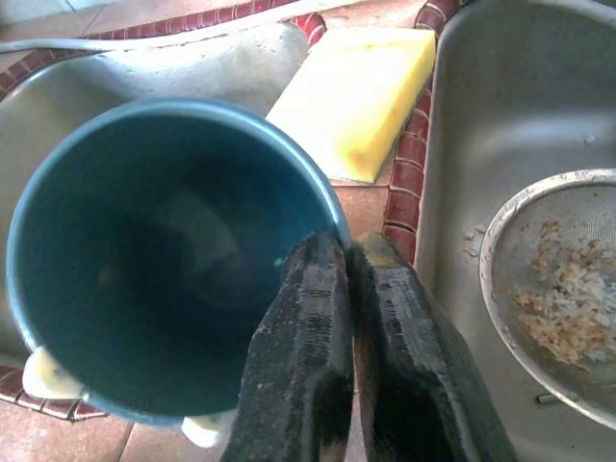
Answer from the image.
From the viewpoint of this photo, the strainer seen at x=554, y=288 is 293 millimeters away.
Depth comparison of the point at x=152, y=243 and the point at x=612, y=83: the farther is the point at x=612, y=83.
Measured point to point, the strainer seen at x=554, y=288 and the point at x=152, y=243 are 288 millimeters apart.
